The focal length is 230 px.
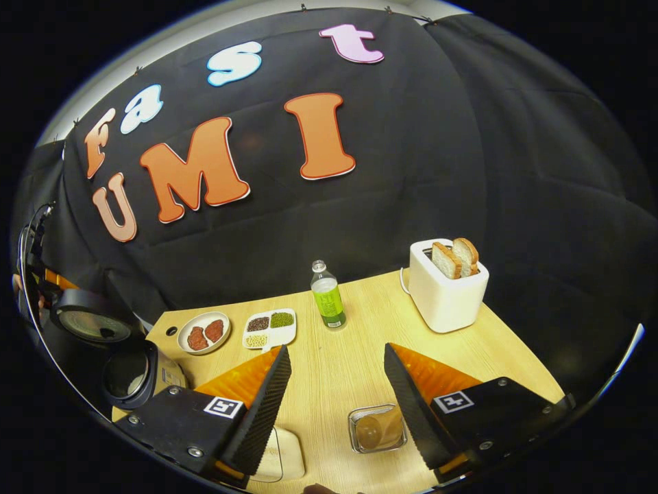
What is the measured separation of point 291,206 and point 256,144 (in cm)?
24.5

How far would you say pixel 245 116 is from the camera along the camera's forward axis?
0.501 meters

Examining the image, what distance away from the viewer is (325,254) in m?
0.726

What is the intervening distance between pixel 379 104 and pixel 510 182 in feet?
1.659

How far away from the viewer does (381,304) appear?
0.591m

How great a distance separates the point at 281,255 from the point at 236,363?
410 mm

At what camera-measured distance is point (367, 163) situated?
1.983 ft

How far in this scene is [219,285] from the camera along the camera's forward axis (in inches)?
29.39

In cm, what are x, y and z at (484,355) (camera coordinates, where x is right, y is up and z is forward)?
(33.1, -26.2, 32.4)

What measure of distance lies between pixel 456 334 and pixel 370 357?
0.211 metres

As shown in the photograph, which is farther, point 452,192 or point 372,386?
point 452,192

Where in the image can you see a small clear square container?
(376, 429)

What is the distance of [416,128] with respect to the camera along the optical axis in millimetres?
555

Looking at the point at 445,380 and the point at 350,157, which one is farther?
the point at 350,157

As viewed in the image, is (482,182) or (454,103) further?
(482,182)

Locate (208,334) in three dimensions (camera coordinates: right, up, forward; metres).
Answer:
(-0.382, -0.309, 0.562)

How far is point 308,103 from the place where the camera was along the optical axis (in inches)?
19.97

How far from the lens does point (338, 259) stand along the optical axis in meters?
0.736
